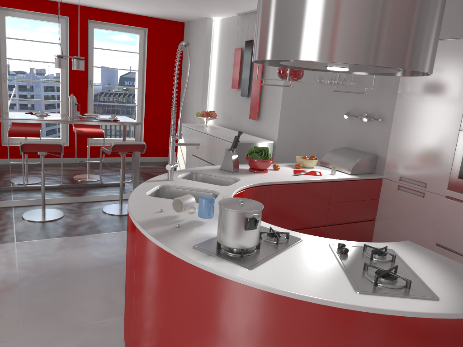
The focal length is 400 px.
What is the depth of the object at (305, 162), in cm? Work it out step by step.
Edges: (295, 158), (317, 163)
Physical size ~ 19.9 cm
Size in pixels = sqrt((317 - 295)**2 + (163 - 158)**2) = 23 px
Distance = focal length * physical size / size in pixels = 400 * 19.9 / 23 = 346.1 cm
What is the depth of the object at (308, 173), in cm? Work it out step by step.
Edges: (293, 172), (321, 173)
Physical size ~ 23.5 cm
Size in pixels = sqrt((321 - 293)**2 + (173 - 172)**2) = 28 px
Distance = focal length * physical size / size in pixels = 400 * 23.5 / 28 = 335.7 cm
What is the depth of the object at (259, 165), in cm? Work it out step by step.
Edges: (246, 159), (272, 160)
Physical size ~ 22.1 cm
Size in pixels = sqrt((272 - 246)**2 + (160 - 159)**2) = 26 px
Distance = focal length * physical size / size in pixels = 400 * 22.1 / 26 = 340.0 cm
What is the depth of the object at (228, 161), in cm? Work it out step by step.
Edges: (228, 149), (228, 171)
Physical size ~ 18.2 cm
Size in pixels = 171 - 149 = 22 px
Distance = focal length * physical size / size in pixels = 400 * 18.2 / 22 = 330.9 cm
